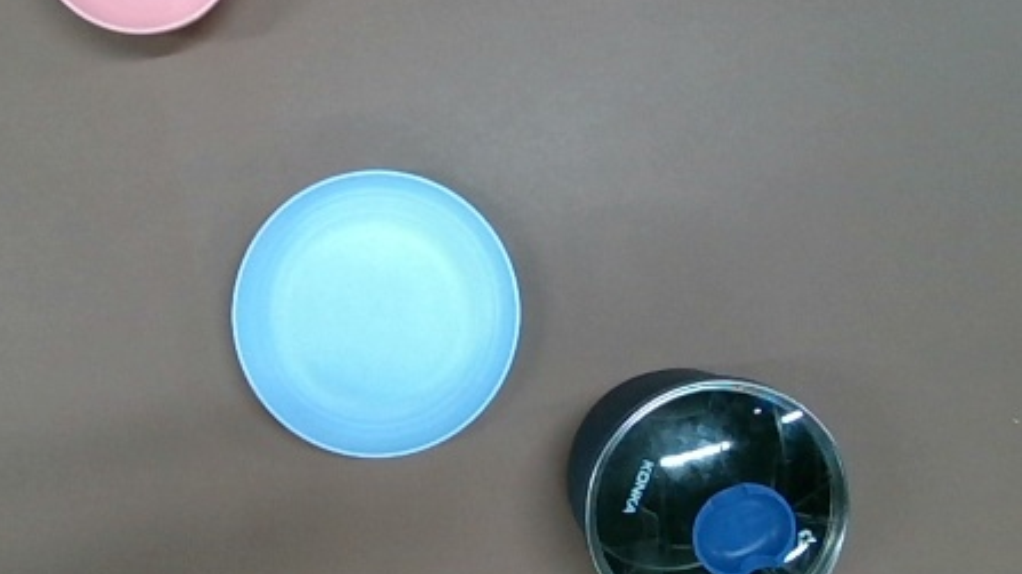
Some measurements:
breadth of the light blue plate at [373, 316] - 0.20 meters
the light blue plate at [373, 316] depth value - 0.64 meters
